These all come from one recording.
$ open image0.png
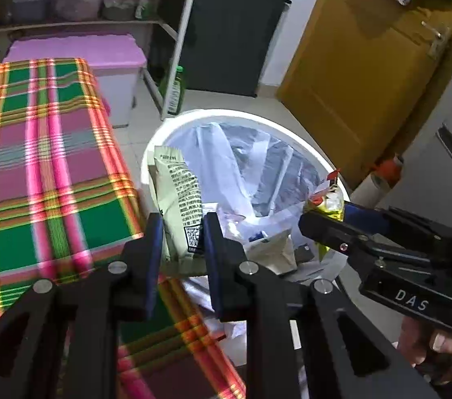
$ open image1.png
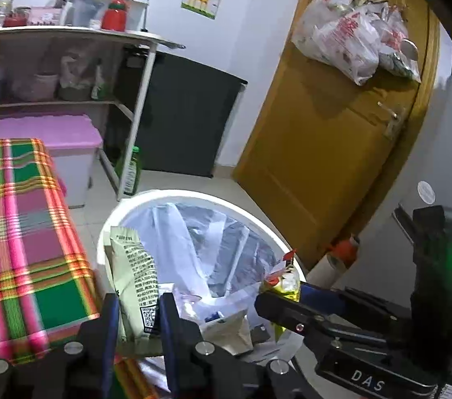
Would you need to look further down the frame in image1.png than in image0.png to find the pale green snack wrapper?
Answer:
Yes.
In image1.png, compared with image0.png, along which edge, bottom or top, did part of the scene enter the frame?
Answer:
Top.
